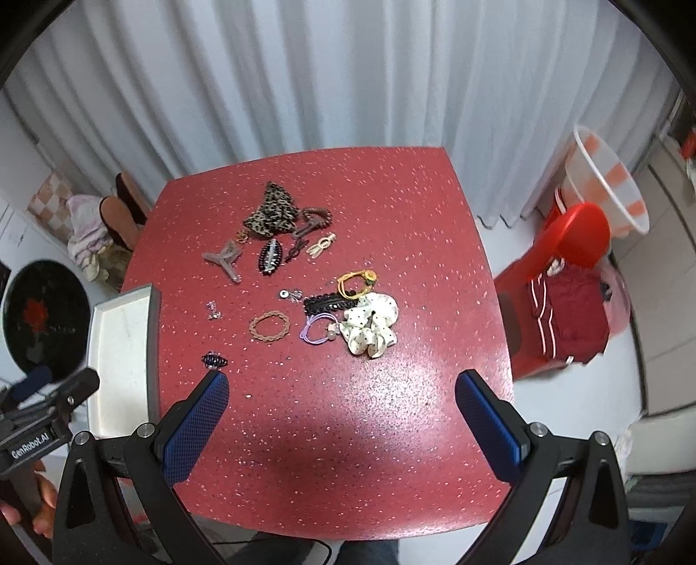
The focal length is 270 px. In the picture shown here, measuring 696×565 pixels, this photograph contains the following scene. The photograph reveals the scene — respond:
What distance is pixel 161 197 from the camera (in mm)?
571

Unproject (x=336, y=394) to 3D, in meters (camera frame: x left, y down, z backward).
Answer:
(0.006, 0.130, -0.344)

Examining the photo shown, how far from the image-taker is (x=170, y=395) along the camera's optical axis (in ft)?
1.174

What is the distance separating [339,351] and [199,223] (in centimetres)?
40.8

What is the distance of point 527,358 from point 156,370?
92.1 cm

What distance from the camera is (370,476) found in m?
0.293

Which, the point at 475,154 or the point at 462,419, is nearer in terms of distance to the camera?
the point at 462,419

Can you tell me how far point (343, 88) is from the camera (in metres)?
0.561

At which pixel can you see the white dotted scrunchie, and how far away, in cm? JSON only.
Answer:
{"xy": [370, 324], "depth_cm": 36.8}

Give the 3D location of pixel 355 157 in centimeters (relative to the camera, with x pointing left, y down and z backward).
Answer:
(-3.3, -31.1, -53.9)

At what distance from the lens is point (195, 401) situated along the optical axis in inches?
3.19

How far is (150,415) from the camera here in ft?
1.036

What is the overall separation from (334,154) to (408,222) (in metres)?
0.258

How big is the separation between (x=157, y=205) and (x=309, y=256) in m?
0.482

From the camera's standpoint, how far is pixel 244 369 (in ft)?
1.209

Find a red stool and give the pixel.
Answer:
[570, 257]

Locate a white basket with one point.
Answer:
(609, 183)

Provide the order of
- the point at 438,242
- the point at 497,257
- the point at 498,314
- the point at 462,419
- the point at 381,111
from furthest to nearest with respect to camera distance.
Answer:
the point at 497,257
the point at 381,111
the point at 438,242
the point at 498,314
the point at 462,419

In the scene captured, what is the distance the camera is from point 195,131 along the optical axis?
647 mm

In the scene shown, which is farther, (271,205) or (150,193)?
(150,193)
